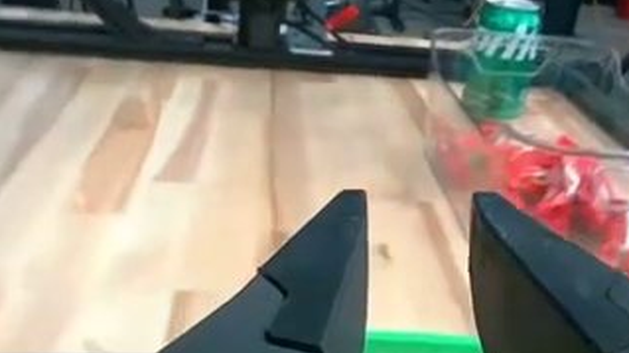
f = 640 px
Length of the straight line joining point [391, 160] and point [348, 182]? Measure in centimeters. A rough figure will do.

6 cm

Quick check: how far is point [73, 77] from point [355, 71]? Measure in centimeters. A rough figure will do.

31 cm

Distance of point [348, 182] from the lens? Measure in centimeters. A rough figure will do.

51 cm

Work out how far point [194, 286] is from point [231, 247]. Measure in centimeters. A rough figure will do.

4 cm

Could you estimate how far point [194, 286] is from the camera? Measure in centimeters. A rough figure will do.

38 cm

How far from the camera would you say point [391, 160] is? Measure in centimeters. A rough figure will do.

55 cm

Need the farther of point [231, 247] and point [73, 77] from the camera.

point [73, 77]

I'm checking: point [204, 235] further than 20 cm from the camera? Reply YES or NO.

YES

